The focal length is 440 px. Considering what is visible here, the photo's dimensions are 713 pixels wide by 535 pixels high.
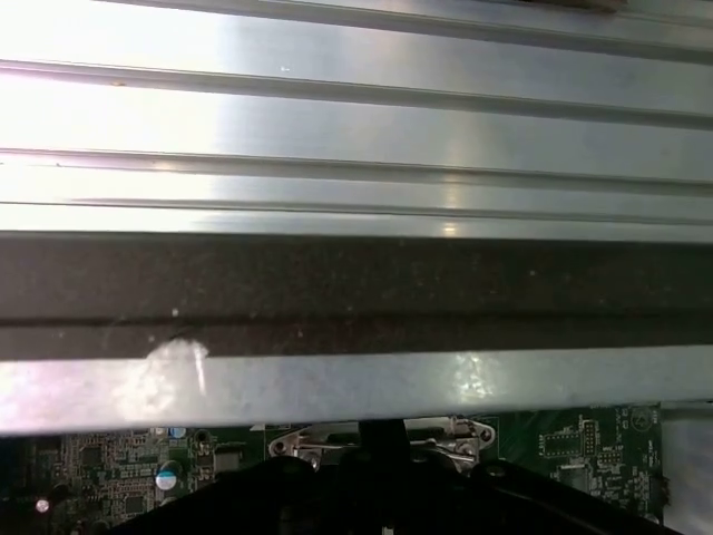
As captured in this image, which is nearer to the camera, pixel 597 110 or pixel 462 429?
pixel 462 429

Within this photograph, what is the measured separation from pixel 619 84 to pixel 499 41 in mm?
80

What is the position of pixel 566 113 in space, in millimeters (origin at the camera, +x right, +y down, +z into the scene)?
(124, -95, 255)

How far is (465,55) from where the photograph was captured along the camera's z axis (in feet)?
0.80

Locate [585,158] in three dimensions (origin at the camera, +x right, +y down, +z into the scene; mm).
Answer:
(136, -69, 258)

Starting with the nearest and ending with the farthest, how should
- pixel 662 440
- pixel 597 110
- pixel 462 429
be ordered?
pixel 462 429 → pixel 662 440 → pixel 597 110

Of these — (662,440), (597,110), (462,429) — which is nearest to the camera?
(462,429)

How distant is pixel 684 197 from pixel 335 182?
0.716ft

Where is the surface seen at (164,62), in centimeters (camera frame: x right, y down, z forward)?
(-9.3, -10.5, 21.5)

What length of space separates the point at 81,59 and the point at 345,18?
132 mm

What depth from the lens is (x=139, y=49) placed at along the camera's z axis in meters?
0.21

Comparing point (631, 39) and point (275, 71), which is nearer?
point (275, 71)

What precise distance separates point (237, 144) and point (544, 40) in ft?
0.61

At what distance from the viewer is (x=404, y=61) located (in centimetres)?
23.8

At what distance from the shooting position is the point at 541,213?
0.26m

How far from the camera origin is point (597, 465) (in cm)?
21.5

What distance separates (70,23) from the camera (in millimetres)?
207

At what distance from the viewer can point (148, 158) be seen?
0.711 ft

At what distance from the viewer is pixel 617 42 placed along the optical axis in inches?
10.27

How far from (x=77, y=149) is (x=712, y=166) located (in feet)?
1.19

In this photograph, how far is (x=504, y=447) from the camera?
0.21m

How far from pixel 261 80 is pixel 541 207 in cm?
17.1
